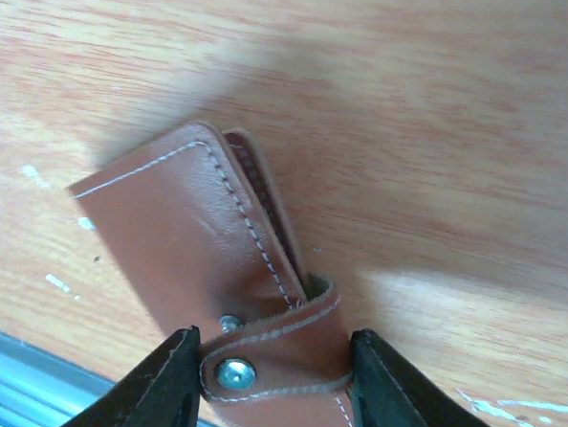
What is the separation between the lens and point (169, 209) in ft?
0.306

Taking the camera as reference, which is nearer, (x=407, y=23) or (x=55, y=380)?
(x=407, y=23)

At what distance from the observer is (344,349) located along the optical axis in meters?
0.088

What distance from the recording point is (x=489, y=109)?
3.35 inches

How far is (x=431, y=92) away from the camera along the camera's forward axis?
0.087 meters

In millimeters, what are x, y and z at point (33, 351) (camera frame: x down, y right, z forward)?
(78, -142, 207)

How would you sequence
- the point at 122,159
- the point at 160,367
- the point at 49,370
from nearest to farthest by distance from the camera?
1. the point at 160,367
2. the point at 122,159
3. the point at 49,370

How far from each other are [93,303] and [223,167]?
0.120 meters

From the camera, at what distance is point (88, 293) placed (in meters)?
0.164

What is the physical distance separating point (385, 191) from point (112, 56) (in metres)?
0.087

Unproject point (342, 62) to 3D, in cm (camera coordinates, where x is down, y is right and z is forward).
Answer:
(-3.6, 1.4, 9.0)

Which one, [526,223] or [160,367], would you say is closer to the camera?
[160,367]

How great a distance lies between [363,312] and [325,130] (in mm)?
60

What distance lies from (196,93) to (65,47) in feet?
0.149

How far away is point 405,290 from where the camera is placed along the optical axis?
113 mm

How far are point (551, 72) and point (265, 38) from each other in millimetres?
63

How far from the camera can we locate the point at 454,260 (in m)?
0.104

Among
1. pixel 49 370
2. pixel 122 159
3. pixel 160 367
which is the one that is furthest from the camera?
pixel 49 370

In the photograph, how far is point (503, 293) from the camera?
10.4 cm

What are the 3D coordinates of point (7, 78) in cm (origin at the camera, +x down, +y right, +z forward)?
(-4.6, -9.4, 12.4)

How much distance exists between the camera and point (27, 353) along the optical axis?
8.32 inches

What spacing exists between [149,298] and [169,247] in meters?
0.023
